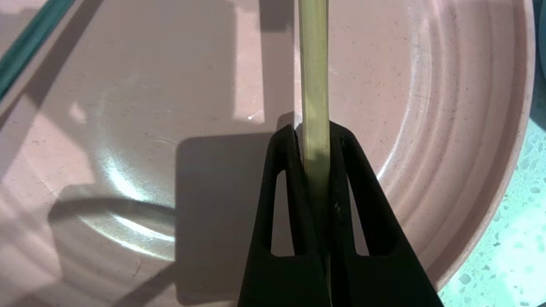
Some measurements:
- the point at (392, 190) / the pink plate at (439, 86) distance (inches): 1.6
- dist the point at (167, 117) to the point at (148, 55) (inches): 0.9
- the pink plate at (439, 86) distance to camera (inches): 5.5
- estimated 3D distance, the point at (535, 226) to the point at (461, 136) (inches): 2.9
- spatial distance the point at (126, 44) to the point at (436, 28) (inches): 4.3
- the point at (392, 190) depth (inches): 5.6
